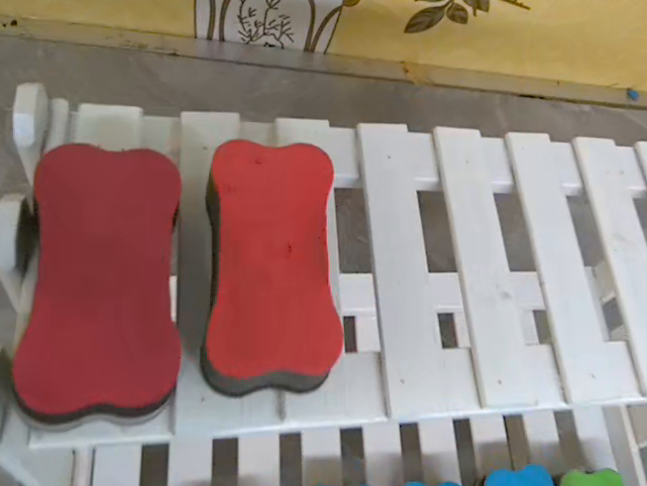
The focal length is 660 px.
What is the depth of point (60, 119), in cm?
21.4
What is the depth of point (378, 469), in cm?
33.5
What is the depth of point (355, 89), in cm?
62.3
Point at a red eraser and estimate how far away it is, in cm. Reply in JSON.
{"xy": [98, 356], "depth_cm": 16.9}
